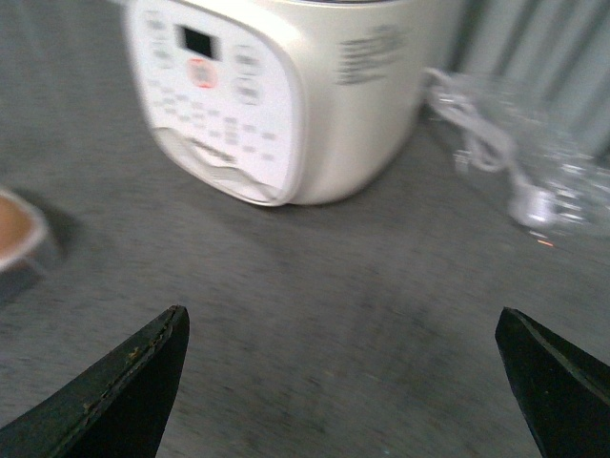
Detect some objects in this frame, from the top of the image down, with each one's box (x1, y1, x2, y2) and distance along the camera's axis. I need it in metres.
white rice cooker: [125, 0, 438, 206]; 0.229 m
white power cord: [426, 69, 557, 229]; 0.383 m
clear plastic bag: [428, 70, 610, 238]; 0.318 m

